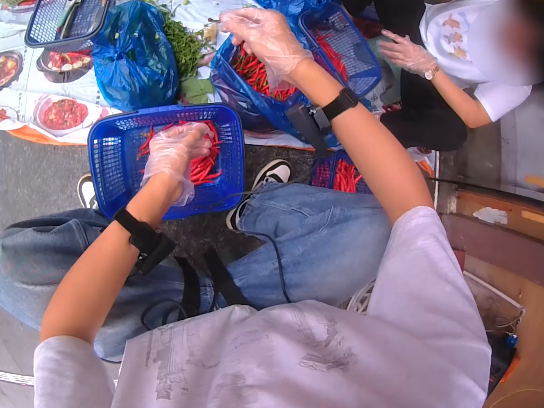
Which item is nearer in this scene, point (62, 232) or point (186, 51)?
point (62, 232)

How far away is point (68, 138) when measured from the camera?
53.0 cm

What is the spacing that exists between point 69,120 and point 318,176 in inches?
33.37

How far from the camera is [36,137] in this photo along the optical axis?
47.4cm

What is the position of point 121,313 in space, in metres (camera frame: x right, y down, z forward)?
(-0.224, 0.169, 0.308)

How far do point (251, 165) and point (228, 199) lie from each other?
0.881 ft

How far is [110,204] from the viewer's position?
1.614ft

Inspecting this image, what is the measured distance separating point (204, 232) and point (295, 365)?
610mm

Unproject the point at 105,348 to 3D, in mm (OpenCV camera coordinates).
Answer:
(-252, 231, 283)

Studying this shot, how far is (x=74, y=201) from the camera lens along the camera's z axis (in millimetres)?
572

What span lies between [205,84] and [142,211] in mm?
523

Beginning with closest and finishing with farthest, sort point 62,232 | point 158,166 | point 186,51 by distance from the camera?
point 62,232
point 158,166
point 186,51

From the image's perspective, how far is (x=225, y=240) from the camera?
80.3 cm

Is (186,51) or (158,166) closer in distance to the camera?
(158,166)

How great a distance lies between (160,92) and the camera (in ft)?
1.832

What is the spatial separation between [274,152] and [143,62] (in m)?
0.492

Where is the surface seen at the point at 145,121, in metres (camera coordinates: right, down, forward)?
(-0.303, -0.208, 0.541)

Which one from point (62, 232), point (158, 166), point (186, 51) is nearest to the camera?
point (62, 232)

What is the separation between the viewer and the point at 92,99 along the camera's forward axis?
550 millimetres

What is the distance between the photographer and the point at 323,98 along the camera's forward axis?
1.003 feet

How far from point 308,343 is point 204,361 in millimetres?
122

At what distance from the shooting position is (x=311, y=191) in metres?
0.613
